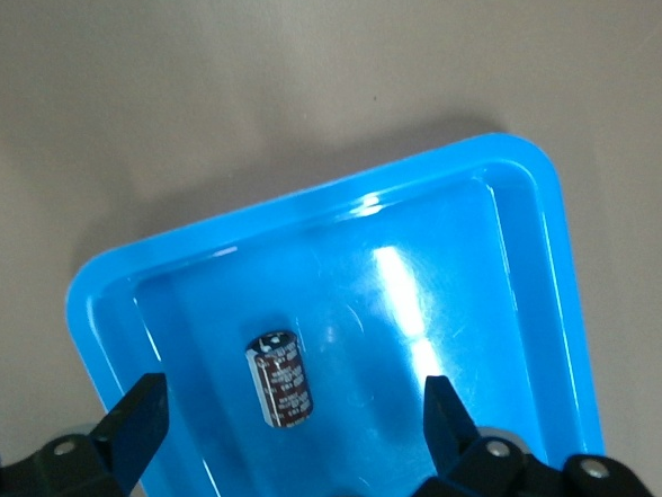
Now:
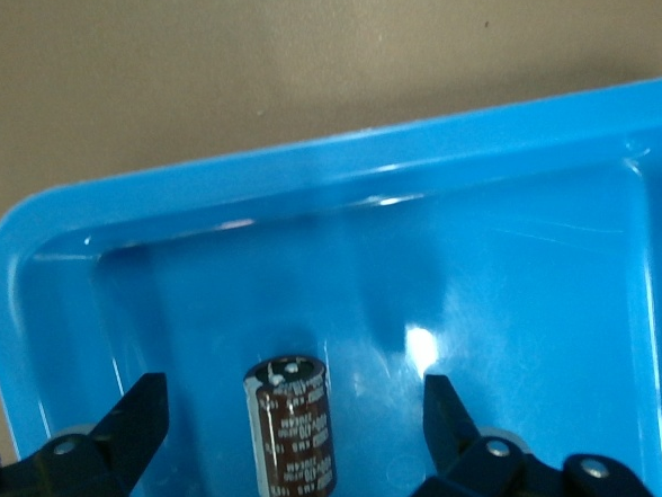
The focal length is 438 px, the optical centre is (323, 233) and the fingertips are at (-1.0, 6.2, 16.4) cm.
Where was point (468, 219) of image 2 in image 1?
[384, 227]
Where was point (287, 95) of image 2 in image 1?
[248, 160]
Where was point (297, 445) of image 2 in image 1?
[284, 386]
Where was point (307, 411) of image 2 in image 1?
[287, 365]
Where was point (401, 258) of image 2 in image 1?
[341, 258]
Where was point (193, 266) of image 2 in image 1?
[200, 282]
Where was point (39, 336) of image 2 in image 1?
[110, 342]
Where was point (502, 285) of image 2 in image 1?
[412, 266]
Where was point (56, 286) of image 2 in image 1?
[114, 309]
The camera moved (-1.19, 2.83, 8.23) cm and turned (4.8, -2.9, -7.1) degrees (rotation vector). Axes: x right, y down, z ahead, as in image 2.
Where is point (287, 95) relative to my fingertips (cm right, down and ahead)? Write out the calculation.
In image 1: (248, 160)
Lens distortion: small
Without the rotation = (248, 160) rotated by (-4.8, 2.9, 7.1) degrees = (278, 190)
Shift in y = 190 − 95 = 95 px
Pixels from centre = 190 − 233 = -43 px
Depth = (focal length × move down − pixels from centre × move ahead) ÷ shift = (438 × 2.83 − (-43) × 8.23) ÷ 95 = (1239.54 − (-353.89)) ÷ 95 = 1593.43 ÷ 95 = 16.8 cm
Right of the camera = (x − centre x) × depth ÷ focal length = (287 − 323) × 16.8 ÷ 438 = -1.4 cm
Down from the camera = (y − centre y) × depth ÷ focal length = (95 − 233) × 16.8 ÷ 438 = -5.3 cm
Offset = (right, down, depth) − fingertips = (-1.4, -5.3, 16.8) − (-1.0, 6.2, 16.4) = (-0.4, -11.5, 0.4) cm
Between the fingers? no
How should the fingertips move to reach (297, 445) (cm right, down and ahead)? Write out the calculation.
In image 1: (284, 386)
Lens distortion: small
Without the rotation = (284, 386) rotated by (-4.8, 2.9, 7.1) degrees = (284, 423)
Shift in y = 423 − 445 = -22 px
Pixels from centre = 423 − 233 = 190 px
Depth = (focal length × move down − pixels from centre × move ahead) ÷ shift = (438 × 2.83 − 190 × 8.23) ÷ (-22) = (1239.54 − 1563.7) ÷ (-22) = -324.16 ÷ (-22) = 14.7 cm
Right of the camera = (x − centre x) × depth ÷ focal length = (297 − 323) × 14.7 ÷ 438 = -0.9 cm
Down from the camera = (y − centre y) × depth ÷ focal length = (445 − 233) × 14.7 ÷ 438 = 7.1 cm
Offset = (right, down, depth) − fingertips = (-0.9, 7.1, 14.7) − (-1.0, 6.2, 16.4) = (0.1, 0.9, -1.7) cm
Between the fingers? yes
